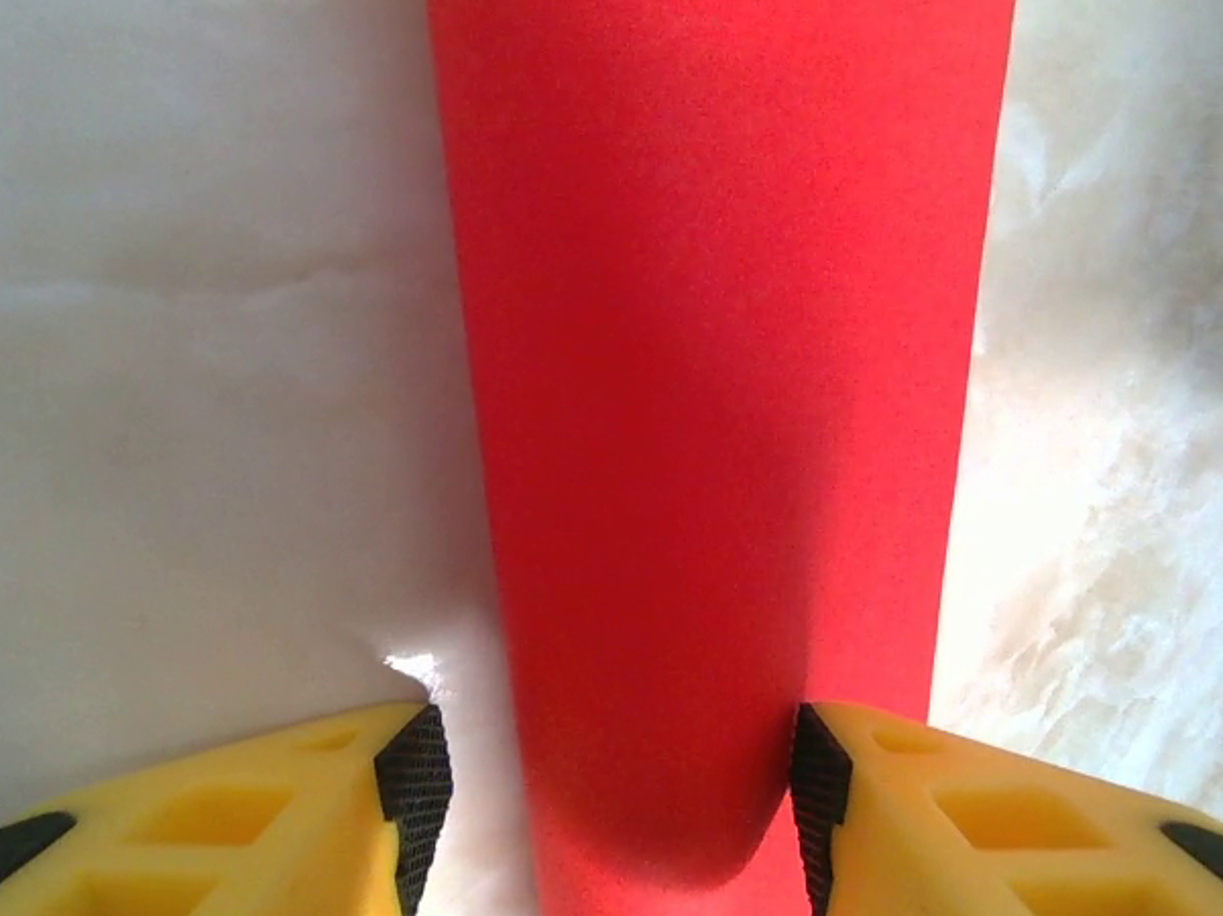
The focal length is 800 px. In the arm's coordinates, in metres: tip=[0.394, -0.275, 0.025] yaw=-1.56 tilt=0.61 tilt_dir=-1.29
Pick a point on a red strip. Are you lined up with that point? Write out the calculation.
Red strip: pixel (723, 357)
Where the gripper would land, going straight down: (593, 717)
Gap right in the image ≈ 0.016 m
Gap up in the image ≈ 0.042 m
Image right, in the arm's axes = (cos(yaw), sin(yaw)) = (cos(-1.56), sin(-1.56)) = (0.011, -1.000)
Image up, in the arm's axes = (-sin(yaw), cos(yaw)) = (1.000, 0.011)
Move = gap right × image right + gap up × image up = 0.016 × (0.011, -1.000) + 0.042 × (1.000, 0.011) = (0.042, -0.016) m
New position = tip + move = (0.394, -0.275) + (0.042, -0.016) = (0.436, -0.291) m
Length of the move = √(0.042² + (-0.016)²) = 0.045 m
Lined up (within 0.02 m)? 0.045 ≥ 0.02, so no
